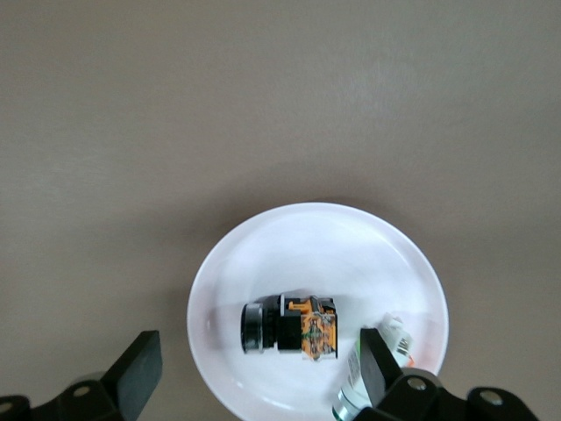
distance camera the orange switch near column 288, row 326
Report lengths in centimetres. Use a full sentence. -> The camera's distance to the orange switch near column 288, row 326 comes out to 23.2 cm.
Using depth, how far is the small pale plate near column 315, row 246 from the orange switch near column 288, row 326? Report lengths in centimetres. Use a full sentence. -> A string stretched from the small pale plate near column 315, row 246 to the orange switch near column 288, row 326 would measure 5.9 cm.
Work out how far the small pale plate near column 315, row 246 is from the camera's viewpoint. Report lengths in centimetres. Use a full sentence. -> The camera's distance to the small pale plate near column 315, row 246 comes out to 24.5 cm.
